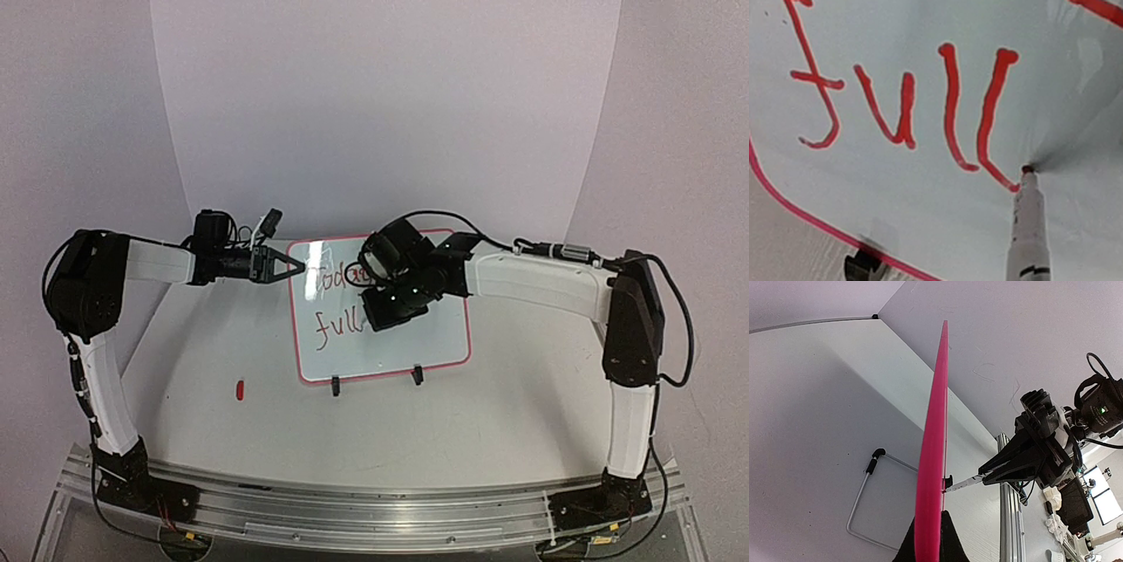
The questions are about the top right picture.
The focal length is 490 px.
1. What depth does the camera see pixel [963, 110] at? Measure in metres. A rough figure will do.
0.14 metres
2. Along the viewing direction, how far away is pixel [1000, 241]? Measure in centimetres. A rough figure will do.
18 centimetres
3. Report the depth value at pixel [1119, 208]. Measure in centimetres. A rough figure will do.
14 centimetres
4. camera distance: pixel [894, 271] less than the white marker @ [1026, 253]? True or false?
False
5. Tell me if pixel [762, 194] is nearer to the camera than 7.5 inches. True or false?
False
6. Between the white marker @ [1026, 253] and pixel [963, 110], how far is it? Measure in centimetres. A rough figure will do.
5 centimetres
